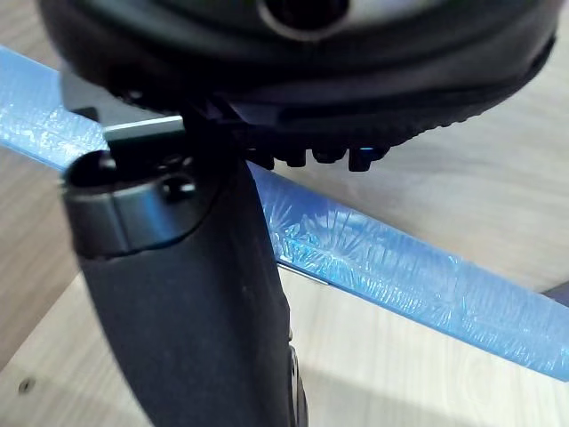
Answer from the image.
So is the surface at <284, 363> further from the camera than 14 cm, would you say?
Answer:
no
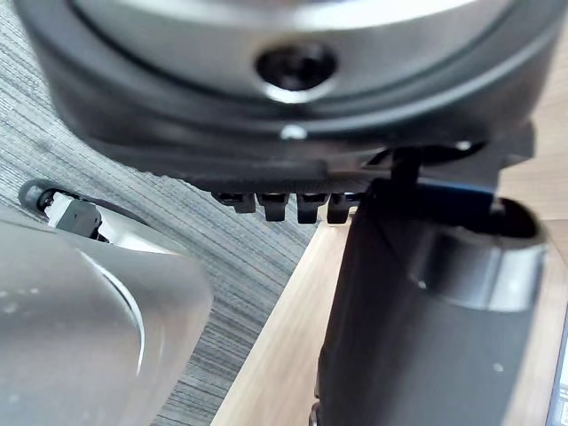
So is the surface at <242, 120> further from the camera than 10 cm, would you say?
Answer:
no
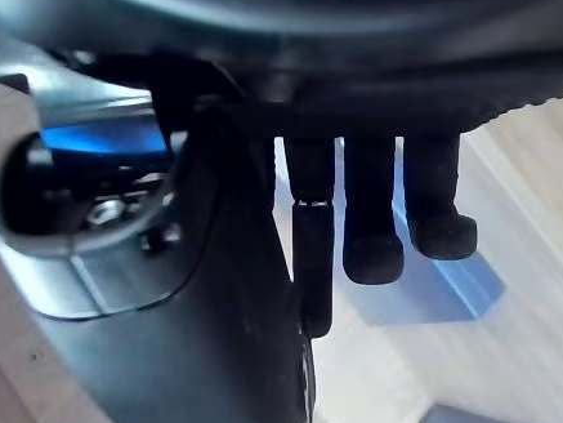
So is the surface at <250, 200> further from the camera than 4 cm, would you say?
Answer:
yes
